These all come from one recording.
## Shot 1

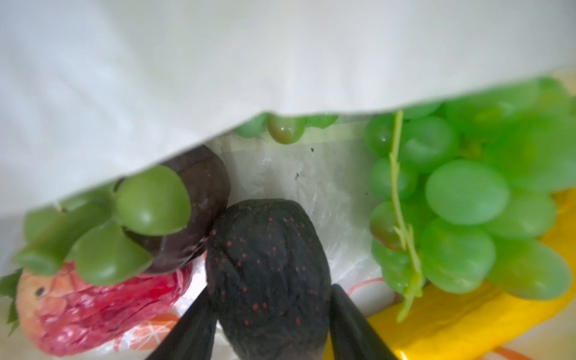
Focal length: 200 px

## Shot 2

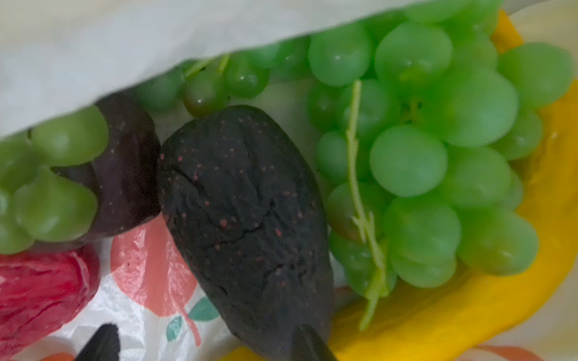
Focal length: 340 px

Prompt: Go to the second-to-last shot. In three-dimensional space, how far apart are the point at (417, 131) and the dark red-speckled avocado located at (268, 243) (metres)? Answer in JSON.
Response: {"value_m": 0.062}

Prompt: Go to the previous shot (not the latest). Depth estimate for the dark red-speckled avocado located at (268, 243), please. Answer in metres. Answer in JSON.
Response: {"value_m": 0.073}

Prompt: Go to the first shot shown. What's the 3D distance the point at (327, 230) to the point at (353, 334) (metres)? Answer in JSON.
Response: {"value_m": 0.054}

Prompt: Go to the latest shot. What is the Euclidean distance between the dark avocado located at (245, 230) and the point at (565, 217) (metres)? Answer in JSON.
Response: {"value_m": 0.112}

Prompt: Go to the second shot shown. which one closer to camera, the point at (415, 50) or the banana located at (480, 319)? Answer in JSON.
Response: {"value": "point at (415, 50)"}

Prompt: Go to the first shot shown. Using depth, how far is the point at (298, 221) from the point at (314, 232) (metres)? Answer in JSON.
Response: {"value_m": 0.009}

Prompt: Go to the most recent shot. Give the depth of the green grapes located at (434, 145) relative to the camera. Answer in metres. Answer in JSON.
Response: {"value_m": 0.100}

